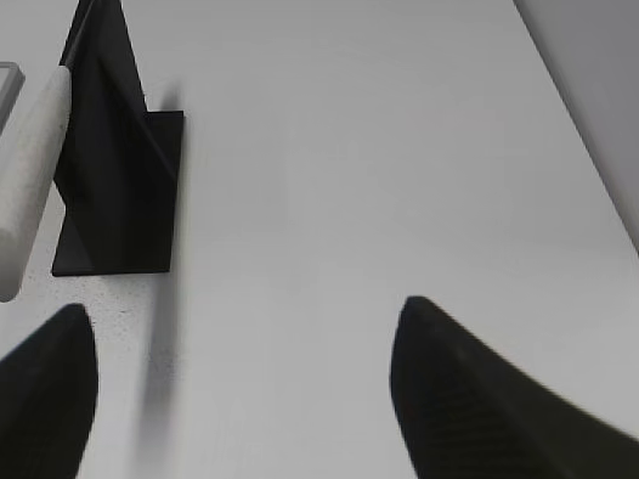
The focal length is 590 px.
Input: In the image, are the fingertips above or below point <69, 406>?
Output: above
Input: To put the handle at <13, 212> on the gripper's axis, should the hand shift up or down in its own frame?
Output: down
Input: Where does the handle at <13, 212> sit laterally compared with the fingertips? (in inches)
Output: 3.6 inches left
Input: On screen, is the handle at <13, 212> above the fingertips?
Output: yes
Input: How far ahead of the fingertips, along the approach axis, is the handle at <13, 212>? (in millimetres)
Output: 122 millimetres
